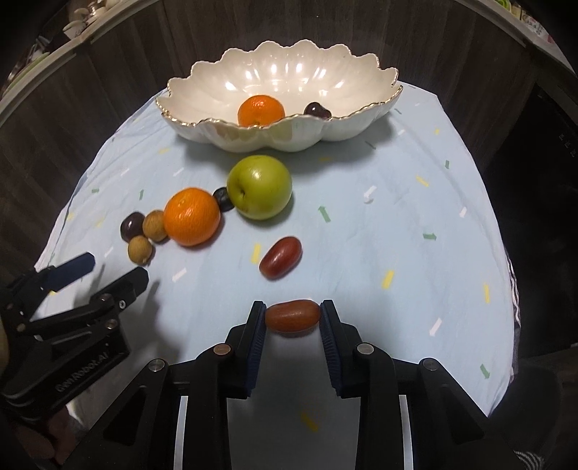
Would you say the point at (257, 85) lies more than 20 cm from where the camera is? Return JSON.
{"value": true}

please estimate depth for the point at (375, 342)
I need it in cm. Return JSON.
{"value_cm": 12.6}

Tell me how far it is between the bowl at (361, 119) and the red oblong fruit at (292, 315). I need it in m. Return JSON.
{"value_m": 0.152}

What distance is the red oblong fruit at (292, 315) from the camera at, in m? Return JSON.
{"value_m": 0.106}

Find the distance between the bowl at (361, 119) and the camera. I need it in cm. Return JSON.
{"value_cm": 15.0}

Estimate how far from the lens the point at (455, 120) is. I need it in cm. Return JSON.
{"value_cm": 44.4}

